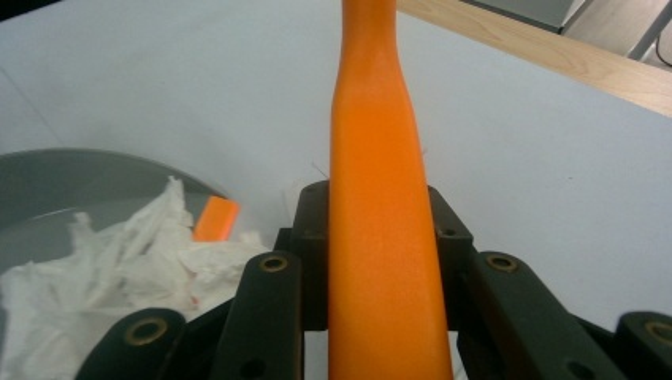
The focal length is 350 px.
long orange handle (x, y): (379, 173)
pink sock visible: no
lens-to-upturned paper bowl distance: not in frame
